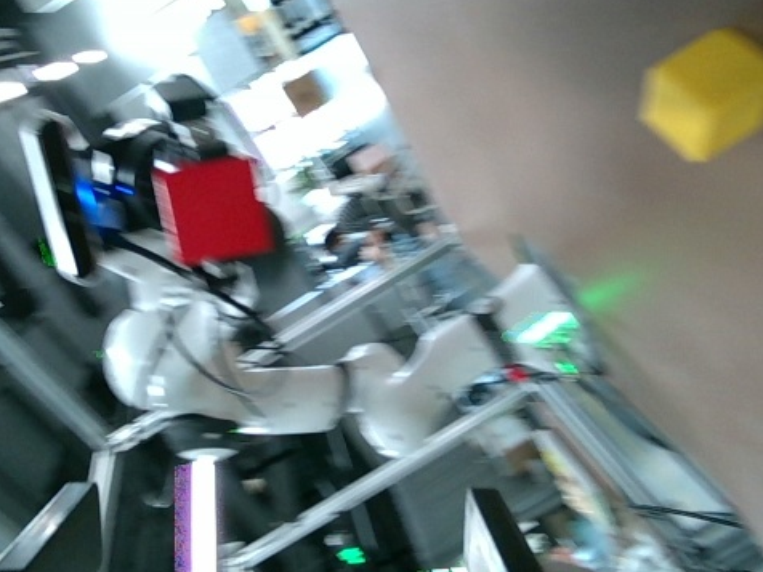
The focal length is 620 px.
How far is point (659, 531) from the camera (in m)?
1.43
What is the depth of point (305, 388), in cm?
101.4
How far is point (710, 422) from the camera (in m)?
0.73
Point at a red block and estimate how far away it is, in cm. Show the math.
Pixel: (215, 220)
Edges: (160, 217), (259, 201)
Size in pixels = sqrt((259 - 160)**2 + (217 - 201)**2) = 100 px
Physical size ~ 5.3 cm
Distance from the camera = focal length * physical size / size in pixels = 620 * 5.3 / 100 = 32.9 cm
